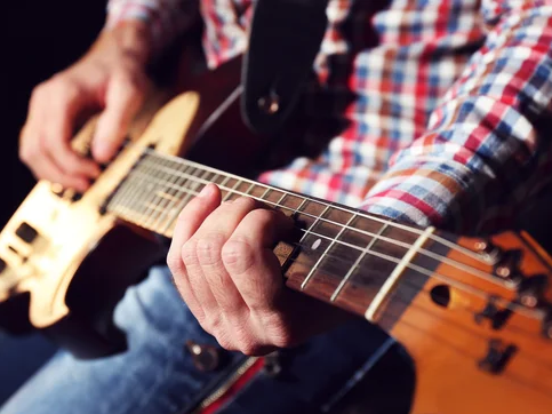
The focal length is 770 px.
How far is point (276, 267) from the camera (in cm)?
86.9
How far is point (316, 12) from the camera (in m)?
1.284
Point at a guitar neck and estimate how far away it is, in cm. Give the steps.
Pixel: (318, 246)
Opposite edges: (126, 177), (428, 277)
Apparent span = √((428 - 126)² + (277 - 177)²) = 318 px
True span ≈ 36.0 cm
Depth = focal length × true span / apparent span = 770 × 36.0 / 318 = 87.2 cm
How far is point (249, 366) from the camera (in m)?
1.279
